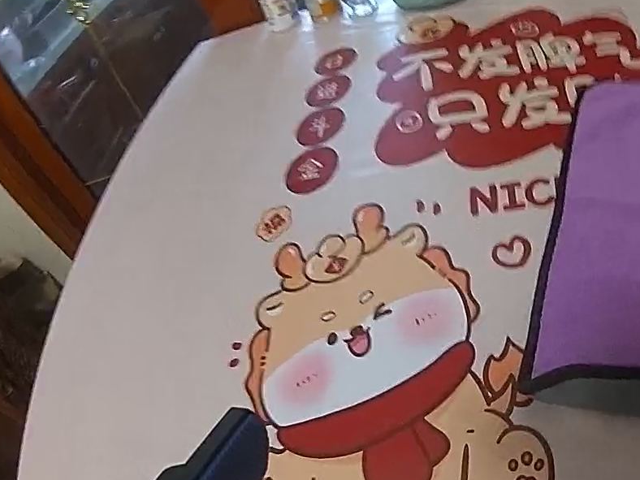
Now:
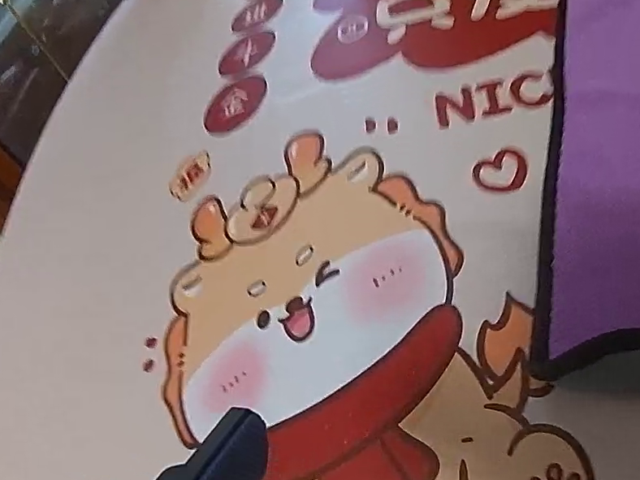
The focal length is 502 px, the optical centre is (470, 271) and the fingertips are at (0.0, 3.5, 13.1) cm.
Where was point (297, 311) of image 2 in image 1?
[358, 335]
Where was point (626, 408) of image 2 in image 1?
[579, 419]
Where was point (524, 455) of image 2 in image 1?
[507, 444]
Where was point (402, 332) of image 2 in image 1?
[433, 357]
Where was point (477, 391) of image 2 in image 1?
[480, 400]
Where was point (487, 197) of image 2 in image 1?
[501, 270]
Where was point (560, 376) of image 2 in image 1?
[535, 392]
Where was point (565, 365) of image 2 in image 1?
[539, 385]
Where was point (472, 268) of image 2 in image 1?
[485, 318]
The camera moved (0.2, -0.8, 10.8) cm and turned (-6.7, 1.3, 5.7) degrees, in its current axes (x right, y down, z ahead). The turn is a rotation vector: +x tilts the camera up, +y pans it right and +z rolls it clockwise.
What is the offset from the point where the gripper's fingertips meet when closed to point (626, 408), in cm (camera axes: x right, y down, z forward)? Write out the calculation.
Same point in image 1: (579, 419)
Lens distortion: small
With the camera's turn undone = (579, 419) rotated by (6.7, -1.3, -5.7) degrees = (575, 346)
Parallax in y = 346 - 408 = -62 px
Pixels from centre = 346 - 271 = 75 px
Depth = (focal length × move down - pixels from centre × move ahead) / parallax = (502 × (-0.8) - 75 × 10.8) / (-62) = (-401.6 - 810) / (-62) = -1211.6 / (-62) = 19.5 cm
Right of the camera ≈ 6.5 cm
Down from the camera ≈ 5.7 cm
Offset = (right, down, depth) - fingertips = (6.5, 5.7, 19.5) - (0.0, 3.5, 13.1) = (6.5, 2.2, 6.4) cm
Between the fingers? no
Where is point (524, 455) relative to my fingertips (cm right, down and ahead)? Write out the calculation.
Same point in image 1: (507, 444)
Lens distortion: small
With the camera's turn undone = (507, 444) rotated by (6.7, -1.3, -5.7) degrees = (508, 377)
Parallax in y = 377 - 455 = -78 px
Pixels from centre = 377 - 271 = 106 px
Depth = (focal length × move down - pixels from centre × move ahead) / parallax = (502 × (-0.8) - 106 × 10.8) / (-78) = (-401.6 - 1144.8) / (-78) = -1546.4 / (-78) = 19.8 cm
Right of the camera ≈ 2.2 cm
Down from the camera ≈ 7.6 cm
Offset = (right, down, depth) - fingertips = (2.2, 7.6, 19.8) - (0.0, 3.5, 13.1) = (2.2, 4.1, 6.7) cm
Between the fingers? no
